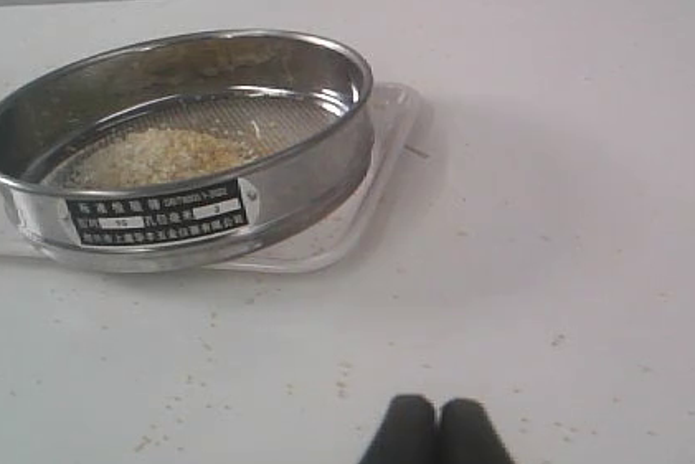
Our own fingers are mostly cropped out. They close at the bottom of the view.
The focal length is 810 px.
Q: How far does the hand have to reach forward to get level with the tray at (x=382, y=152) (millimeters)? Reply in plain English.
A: Moving straight along its axis, the tool tip reaches the level of the tray at (x=382, y=152) after 363 mm.
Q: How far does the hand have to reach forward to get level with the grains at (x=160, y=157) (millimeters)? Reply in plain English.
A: Moving straight along its axis, the tool tip reaches the level of the grains at (x=160, y=157) after 343 mm.
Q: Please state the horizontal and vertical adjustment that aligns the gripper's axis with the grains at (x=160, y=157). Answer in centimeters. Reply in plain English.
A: In the gripper's own frame, pointing the fingers straight at the grains at (x=160, y=157) calls for a shift of 14.9 cm left and 4.4 cm down.
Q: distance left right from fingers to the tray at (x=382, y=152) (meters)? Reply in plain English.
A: The sideways correction needed to align the end effector with the tray at (x=382, y=152) is 0.027 m left.
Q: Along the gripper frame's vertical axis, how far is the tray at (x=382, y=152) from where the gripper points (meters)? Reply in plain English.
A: The up/down offset of the tray at (x=382, y=152) from the tool axis, in the tool frame, is 0.047 m down.
